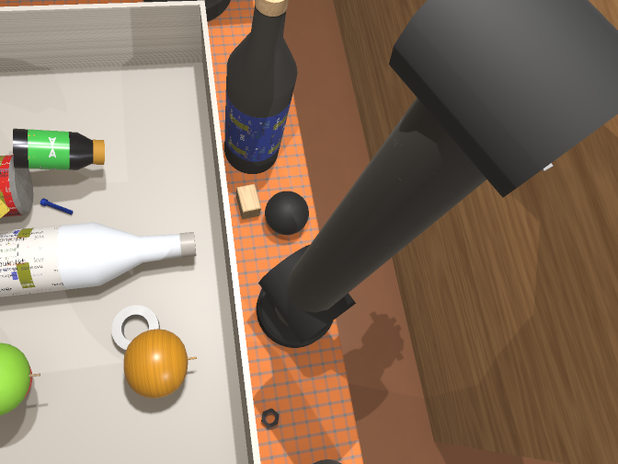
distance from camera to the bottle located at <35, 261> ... 55.8 cm
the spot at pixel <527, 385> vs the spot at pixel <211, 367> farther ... the spot at pixel <527, 385>
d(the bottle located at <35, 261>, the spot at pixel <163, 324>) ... 16.4 cm
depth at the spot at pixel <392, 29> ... 122.2 cm
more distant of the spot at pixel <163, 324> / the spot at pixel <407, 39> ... the spot at pixel <163, 324>
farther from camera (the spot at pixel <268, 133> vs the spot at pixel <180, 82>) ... the spot at pixel <180, 82>
